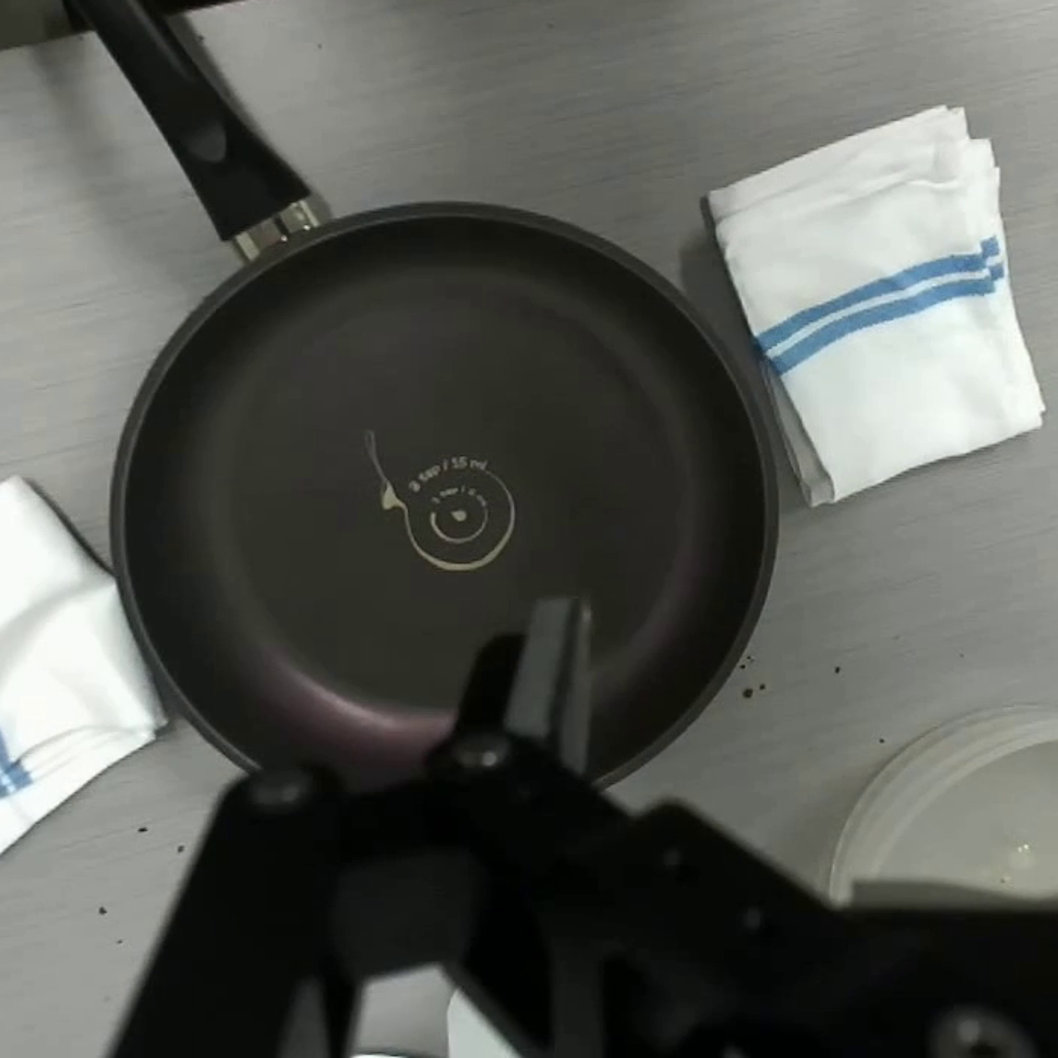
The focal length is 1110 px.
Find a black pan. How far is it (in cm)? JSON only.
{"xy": [443, 436], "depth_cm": 56.2}
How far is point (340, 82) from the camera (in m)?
0.515
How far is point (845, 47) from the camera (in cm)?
55.1
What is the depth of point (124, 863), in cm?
60.0
